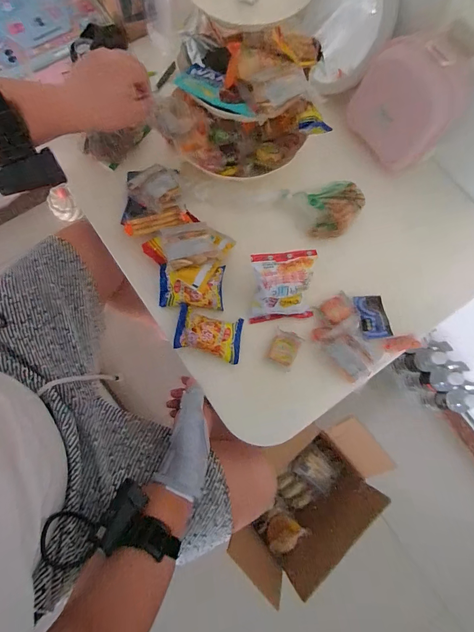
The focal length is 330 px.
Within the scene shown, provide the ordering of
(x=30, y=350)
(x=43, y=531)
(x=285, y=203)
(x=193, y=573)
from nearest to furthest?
(x=43, y=531) < (x=30, y=350) < (x=285, y=203) < (x=193, y=573)

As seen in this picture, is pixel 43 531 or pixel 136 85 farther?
pixel 136 85

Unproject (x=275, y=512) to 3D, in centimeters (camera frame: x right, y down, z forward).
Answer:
(9.5, 50.5, 84.7)

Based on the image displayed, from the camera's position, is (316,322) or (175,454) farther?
(316,322)

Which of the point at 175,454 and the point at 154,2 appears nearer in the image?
the point at 175,454

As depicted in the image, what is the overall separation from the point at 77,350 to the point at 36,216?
0.777 meters

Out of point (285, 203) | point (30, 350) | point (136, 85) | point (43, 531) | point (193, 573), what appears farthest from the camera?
point (193, 573)

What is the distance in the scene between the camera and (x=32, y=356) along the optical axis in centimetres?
46.3

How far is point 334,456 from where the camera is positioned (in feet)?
2.769

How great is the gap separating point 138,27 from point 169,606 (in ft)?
3.532

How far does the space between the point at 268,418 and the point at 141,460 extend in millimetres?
201

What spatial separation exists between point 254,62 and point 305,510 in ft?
3.025

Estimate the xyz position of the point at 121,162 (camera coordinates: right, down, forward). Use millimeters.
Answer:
(-209, -275, 572)

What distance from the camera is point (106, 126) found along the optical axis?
1.345ft

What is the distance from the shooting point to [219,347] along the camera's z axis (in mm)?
491

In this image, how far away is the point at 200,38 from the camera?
1.533ft

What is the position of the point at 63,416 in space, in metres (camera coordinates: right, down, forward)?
(-0.236, 0.136, 0.427)

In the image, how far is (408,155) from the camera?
573 mm

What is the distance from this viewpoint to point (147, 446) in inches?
19.87

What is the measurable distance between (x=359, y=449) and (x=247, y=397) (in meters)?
0.471

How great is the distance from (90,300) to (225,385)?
28.3cm

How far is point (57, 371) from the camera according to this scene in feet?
1.569

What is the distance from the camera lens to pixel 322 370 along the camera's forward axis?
505 millimetres
